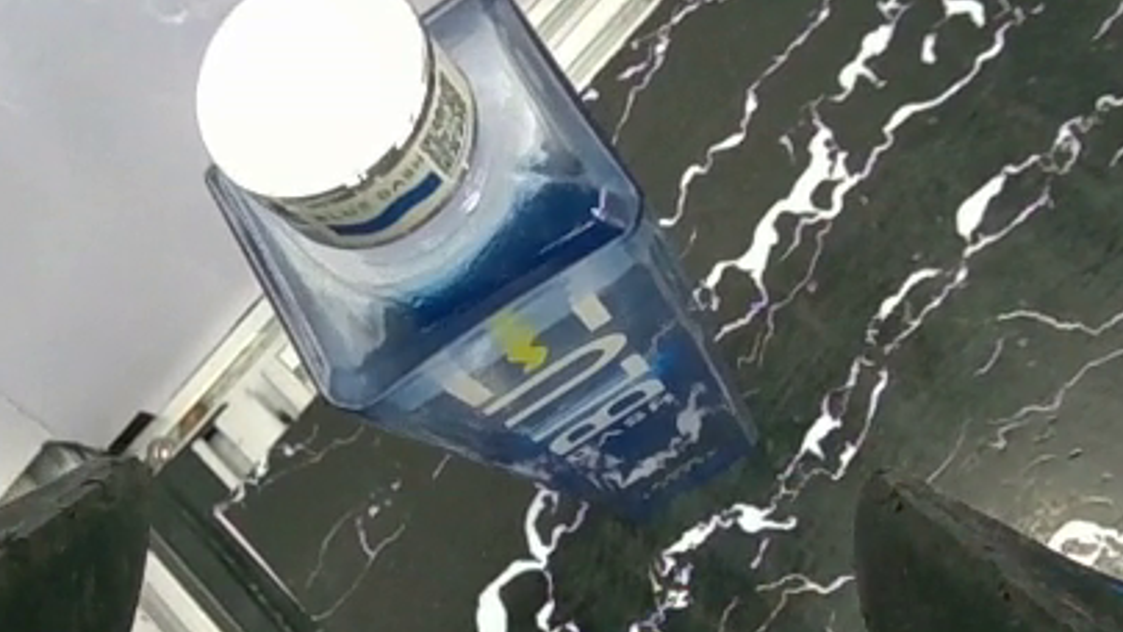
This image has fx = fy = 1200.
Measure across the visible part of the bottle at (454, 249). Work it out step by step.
True size: about 5.5 cm
Edges: (293, 338), (617, 161)
Apparent size = sqrt((617 - 293)^2 + (338 - 161)^2) = 369 px
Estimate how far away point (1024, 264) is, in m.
0.428
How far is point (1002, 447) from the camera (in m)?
0.417
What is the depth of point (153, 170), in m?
0.432
